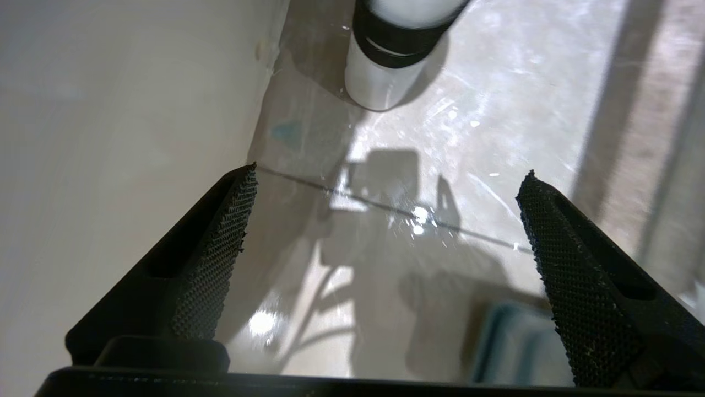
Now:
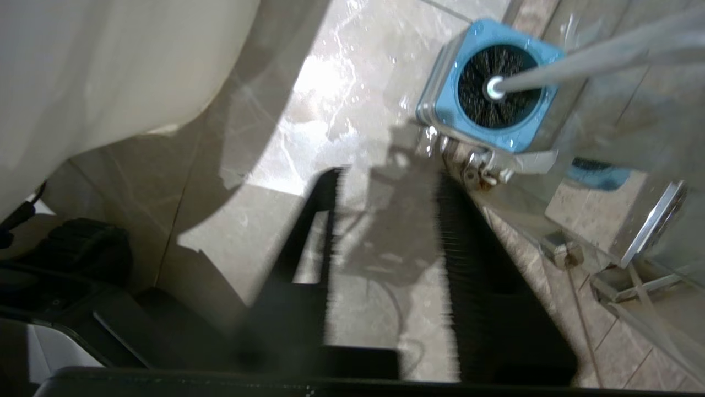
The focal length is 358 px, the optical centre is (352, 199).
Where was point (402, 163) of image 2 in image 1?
out of view
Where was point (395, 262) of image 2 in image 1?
out of view
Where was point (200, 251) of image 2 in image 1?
out of view
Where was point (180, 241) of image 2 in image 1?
out of view
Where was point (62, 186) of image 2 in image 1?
out of view
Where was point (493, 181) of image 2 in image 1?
out of view
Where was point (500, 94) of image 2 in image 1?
out of view
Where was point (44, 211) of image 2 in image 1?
out of view
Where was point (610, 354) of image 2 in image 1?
out of view
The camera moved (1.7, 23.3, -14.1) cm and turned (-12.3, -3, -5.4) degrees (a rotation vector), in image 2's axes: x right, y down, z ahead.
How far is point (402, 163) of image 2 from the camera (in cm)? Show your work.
In image 1: out of view, so can't triangulate
Depth ≈ 51.9 cm
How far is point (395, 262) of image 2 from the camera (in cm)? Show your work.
In image 1: out of view, so can't triangulate
Depth ≈ 55.5 cm
